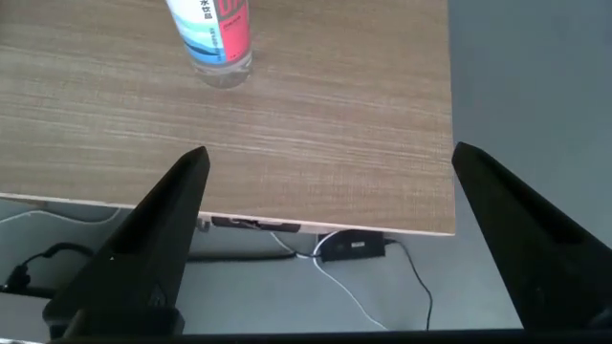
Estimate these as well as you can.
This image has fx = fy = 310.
- Would you say the spot at (234, 169) sits under 130 mm away from the camera? Answer yes or no.
- no
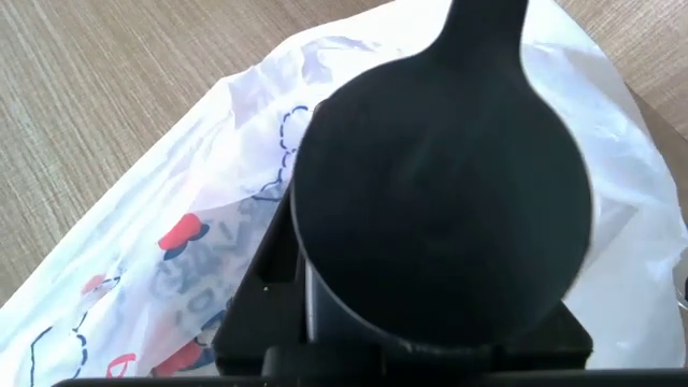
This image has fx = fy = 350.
- Would you say the bag at pixel (184, 258) sits under 90 mm away from the camera? Answer yes or no.
- no
